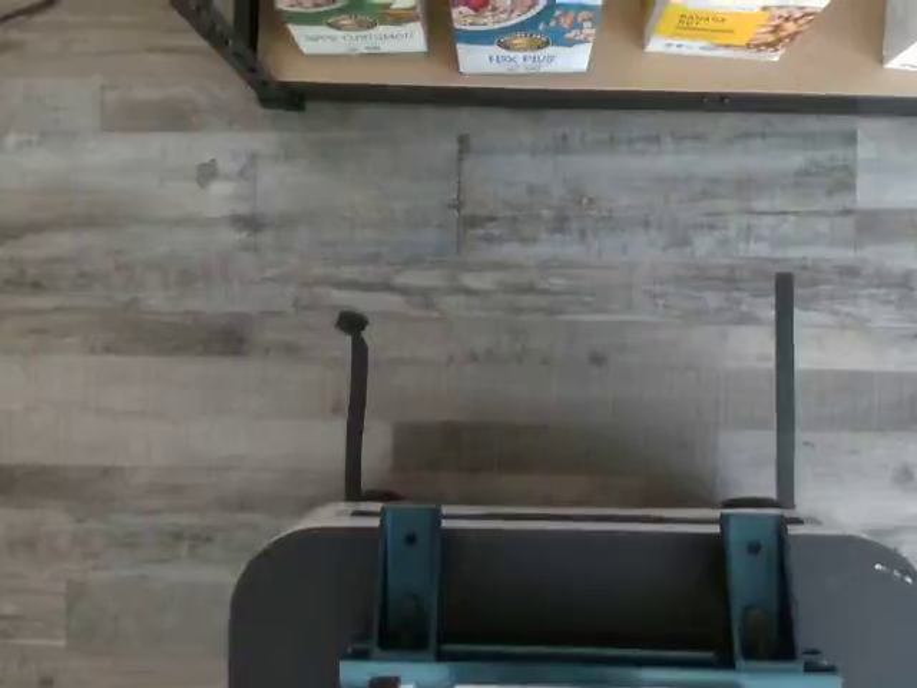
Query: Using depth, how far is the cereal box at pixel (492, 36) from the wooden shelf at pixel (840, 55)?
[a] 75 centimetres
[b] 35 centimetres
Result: [b] 35 centimetres
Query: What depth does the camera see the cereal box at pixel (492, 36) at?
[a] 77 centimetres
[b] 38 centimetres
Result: [a] 77 centimetres
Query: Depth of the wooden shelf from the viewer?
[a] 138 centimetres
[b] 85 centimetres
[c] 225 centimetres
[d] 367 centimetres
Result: [b] 85 centimetres
